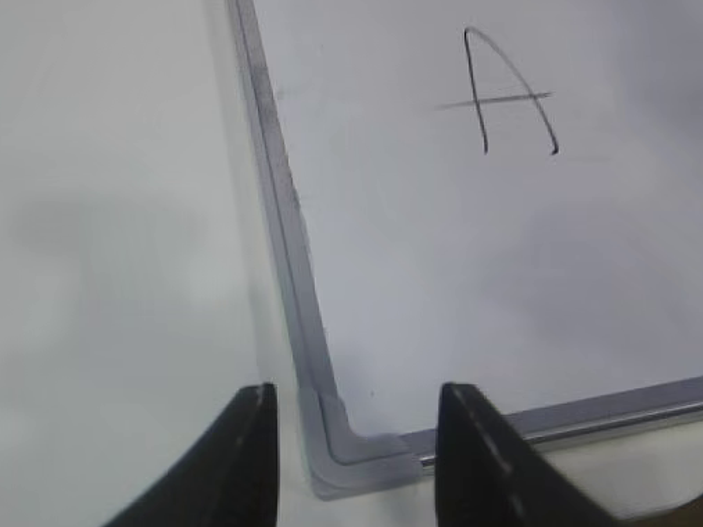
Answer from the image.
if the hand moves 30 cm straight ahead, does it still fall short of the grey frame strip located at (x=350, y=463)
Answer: Nope.
